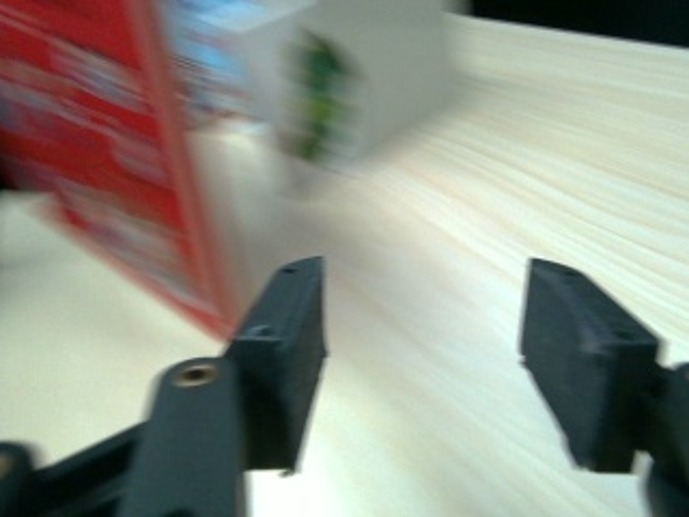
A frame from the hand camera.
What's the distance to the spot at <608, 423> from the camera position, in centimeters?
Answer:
7
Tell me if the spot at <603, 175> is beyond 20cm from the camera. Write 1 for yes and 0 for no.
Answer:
1
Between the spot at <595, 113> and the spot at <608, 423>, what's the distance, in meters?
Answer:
0.33
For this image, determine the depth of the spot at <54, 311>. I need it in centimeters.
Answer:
32
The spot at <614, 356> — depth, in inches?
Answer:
3
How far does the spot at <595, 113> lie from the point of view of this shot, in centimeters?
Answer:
33
